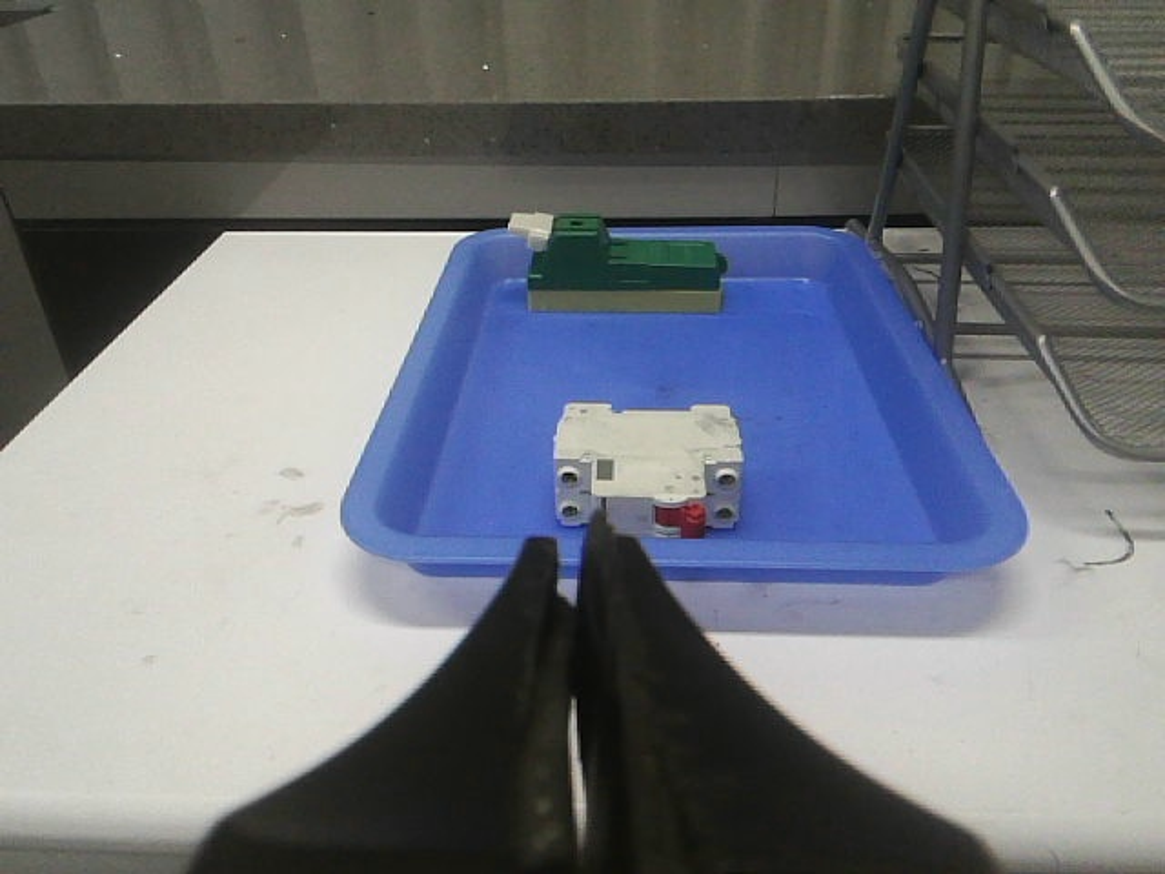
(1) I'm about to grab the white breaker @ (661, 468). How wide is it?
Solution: 7.4 centimetres.
